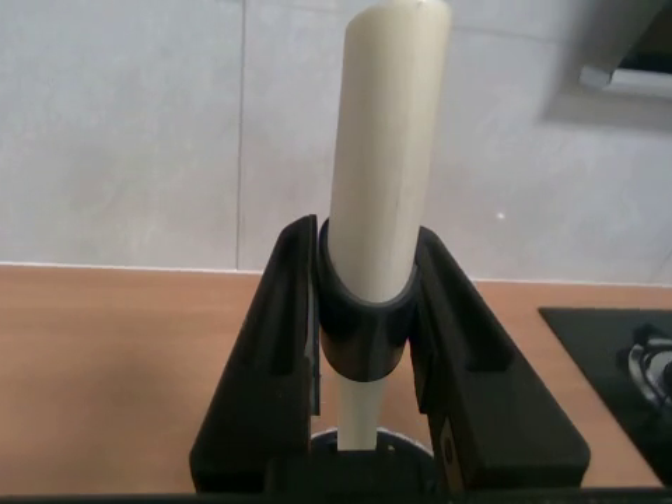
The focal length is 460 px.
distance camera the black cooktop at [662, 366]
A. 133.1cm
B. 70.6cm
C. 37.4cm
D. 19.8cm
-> B
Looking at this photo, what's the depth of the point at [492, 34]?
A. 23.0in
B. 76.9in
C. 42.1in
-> A
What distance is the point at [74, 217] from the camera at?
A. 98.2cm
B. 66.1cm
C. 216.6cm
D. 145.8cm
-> B
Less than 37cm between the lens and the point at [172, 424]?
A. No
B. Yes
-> A
